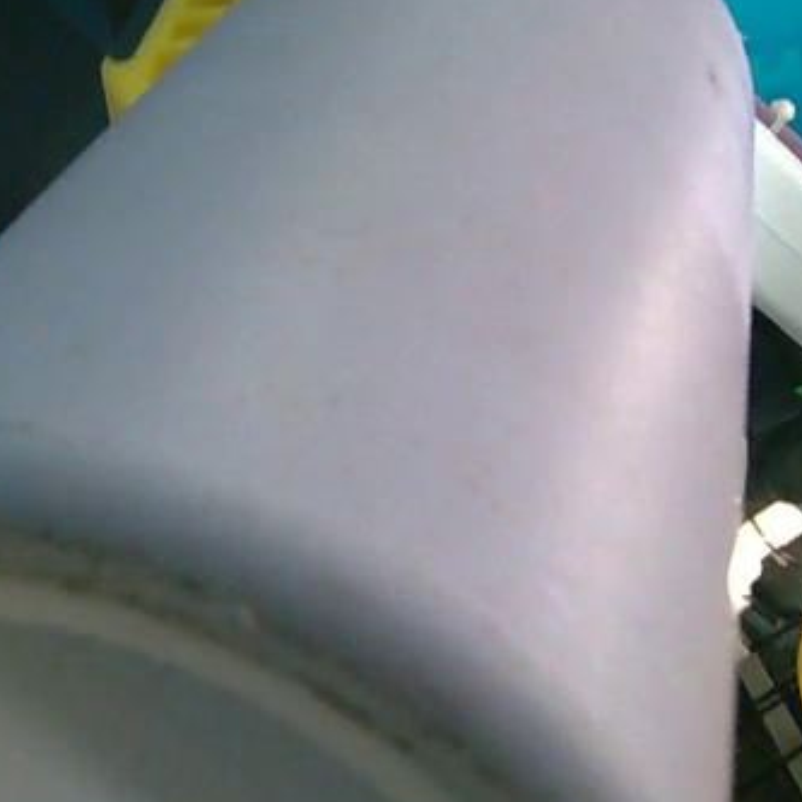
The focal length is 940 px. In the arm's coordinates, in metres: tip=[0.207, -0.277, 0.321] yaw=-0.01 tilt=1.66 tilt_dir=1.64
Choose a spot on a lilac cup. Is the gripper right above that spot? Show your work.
Lilac cup: pixel (343, 335)
Going straight down, the gripper lands: below the image
Error right in the image ≈ -0.028 m
Error up in the image ≈ -0.022 m, ignoring height (the point only appears above the landing spot because of the viewpoint)
Image right, in the arm's axes = (cos(yaw), sin(yaw)) = (cos(-0.01), sin(-0.01)) = (1.000, -0.010)
Image up, in the arm's axes = (-sin(yaw), cos(yaw)) = (0.010, 1.000)
Move = error right * image right + error up * image up = -0.028 * (1.000, -0.010) + (-0.022) * (0.010, 1.000) = (-0.028, -0.022) m
Target = tip + move = (0.207, -0.277) + (-0.028, -0.022) = (0.179, -0.299) m
Length of the move = sqrt((-0.028)^2 + (-0.022)^2) = 0.036 m
Lined up (within 0.02 m)? 0.036 >= 0.02, so no
